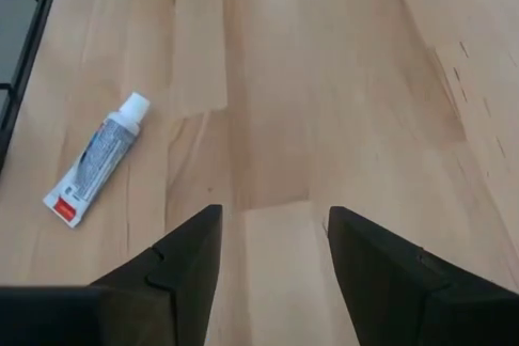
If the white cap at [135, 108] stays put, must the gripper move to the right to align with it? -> nope
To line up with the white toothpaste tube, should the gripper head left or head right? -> left
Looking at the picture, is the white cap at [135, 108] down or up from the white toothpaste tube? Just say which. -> up
